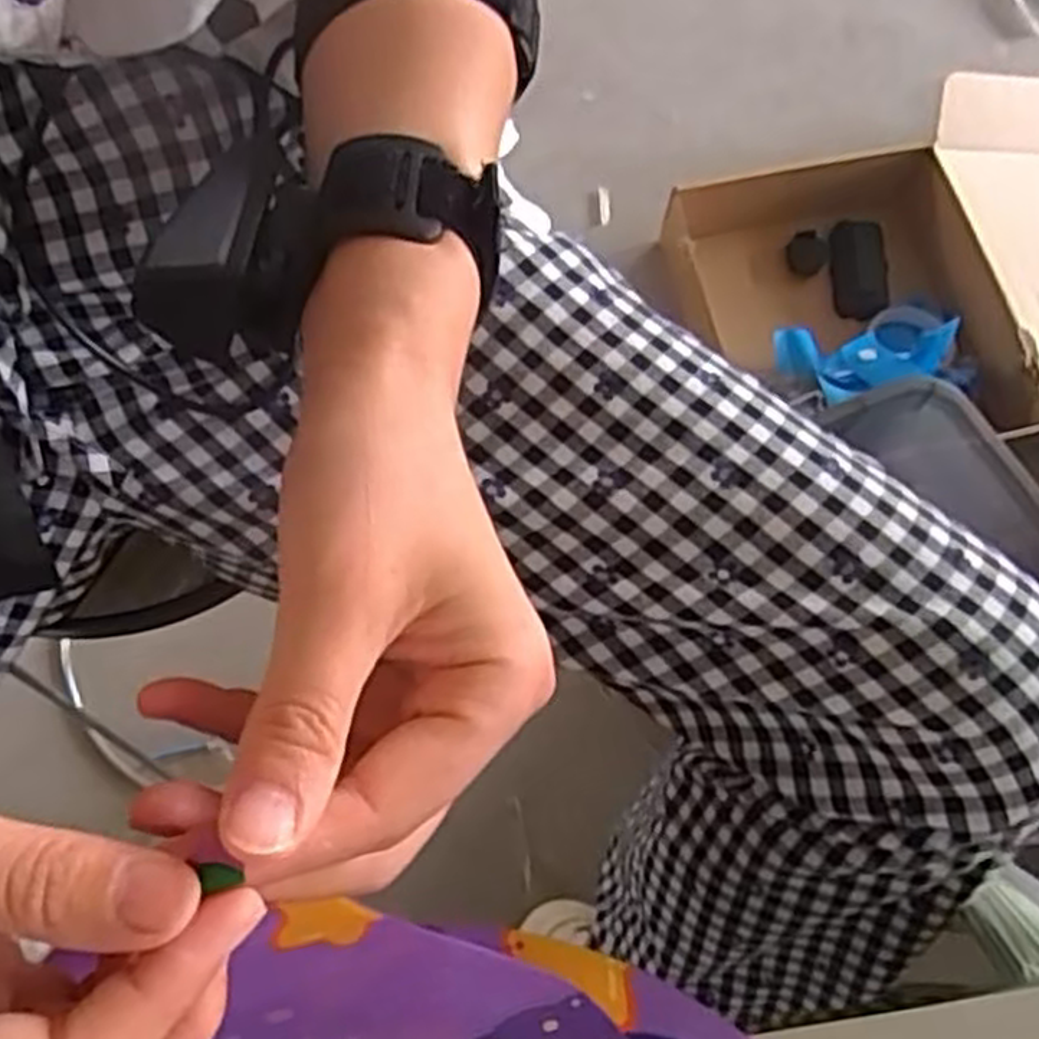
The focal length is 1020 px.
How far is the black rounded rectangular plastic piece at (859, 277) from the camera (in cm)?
101.8
